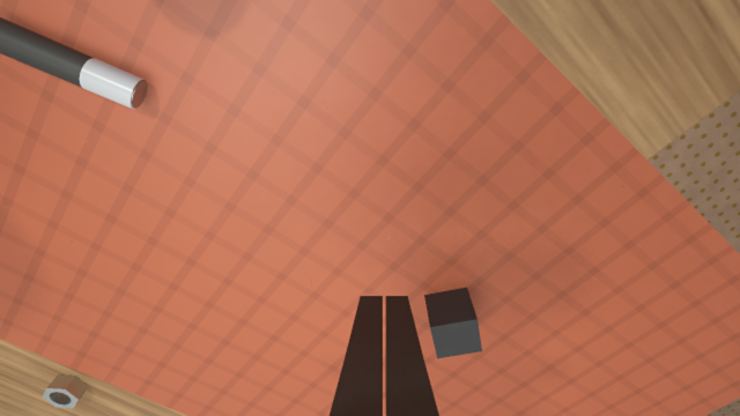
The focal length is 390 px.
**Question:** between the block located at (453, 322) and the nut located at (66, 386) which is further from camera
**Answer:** nut

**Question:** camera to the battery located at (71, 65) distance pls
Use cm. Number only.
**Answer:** 12.1

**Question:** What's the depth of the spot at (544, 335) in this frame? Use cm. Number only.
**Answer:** 19.3

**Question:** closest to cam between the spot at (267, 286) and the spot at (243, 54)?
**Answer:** spot at (243, 54)

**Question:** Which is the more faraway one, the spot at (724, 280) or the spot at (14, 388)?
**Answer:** spot at (14, 388)

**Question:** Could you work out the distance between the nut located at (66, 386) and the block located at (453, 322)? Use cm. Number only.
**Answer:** 20.2

